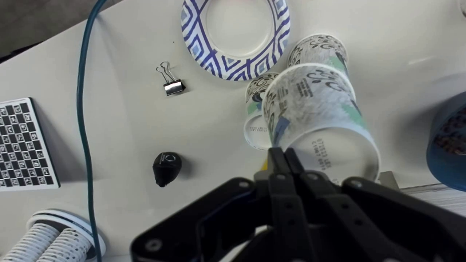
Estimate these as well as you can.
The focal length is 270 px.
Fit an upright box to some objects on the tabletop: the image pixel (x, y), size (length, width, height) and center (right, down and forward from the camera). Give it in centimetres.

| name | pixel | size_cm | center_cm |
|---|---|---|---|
| black binder clip | [172, 86] | [5.5, 3.3, 1.5] | [-11.0, -8.9, 46.3] |
| small black object | [166, 166] | [5.1, 4.5, 5.6] | [-13.2, 7.2, 54.8] |

